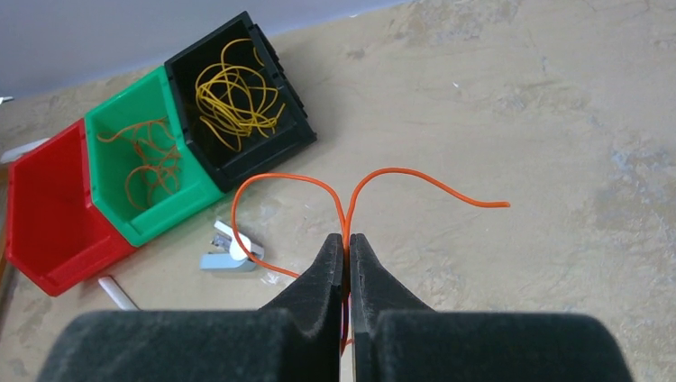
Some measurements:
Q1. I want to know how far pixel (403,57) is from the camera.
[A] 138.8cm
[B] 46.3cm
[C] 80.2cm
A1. B

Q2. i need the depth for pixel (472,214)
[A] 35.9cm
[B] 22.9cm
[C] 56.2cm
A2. A

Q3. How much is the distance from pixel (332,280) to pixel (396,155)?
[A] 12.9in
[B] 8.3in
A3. A

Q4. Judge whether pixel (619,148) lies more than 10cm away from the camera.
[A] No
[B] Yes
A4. B

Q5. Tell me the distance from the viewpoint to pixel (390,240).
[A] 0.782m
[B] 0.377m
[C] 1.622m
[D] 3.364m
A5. B

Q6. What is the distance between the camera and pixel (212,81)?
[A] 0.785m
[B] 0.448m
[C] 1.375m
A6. B

